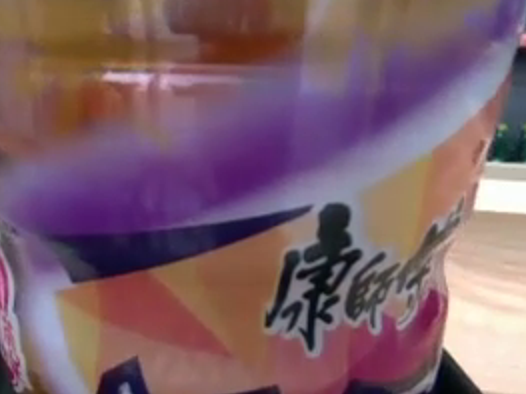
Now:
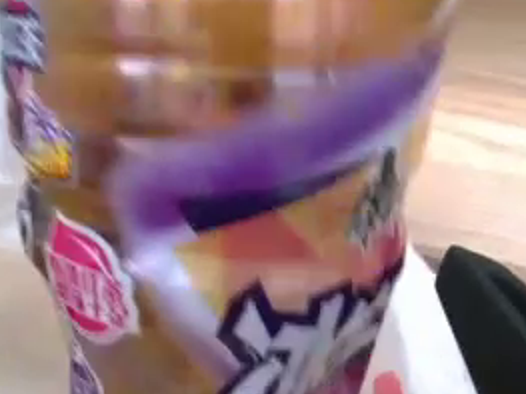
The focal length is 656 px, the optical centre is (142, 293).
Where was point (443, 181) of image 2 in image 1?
hidden
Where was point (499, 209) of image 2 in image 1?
hidden
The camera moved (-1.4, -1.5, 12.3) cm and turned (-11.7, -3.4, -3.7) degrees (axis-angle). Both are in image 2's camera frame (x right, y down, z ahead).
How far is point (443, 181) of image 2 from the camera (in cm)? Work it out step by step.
Match in image 1: hidden, so can't triangulate
Depth by eye ≈ 40.4 cm
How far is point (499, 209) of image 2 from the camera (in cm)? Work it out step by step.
Match in image 1: hidden, so can't triangulate
Depth by eye ≈ 39.9 cm
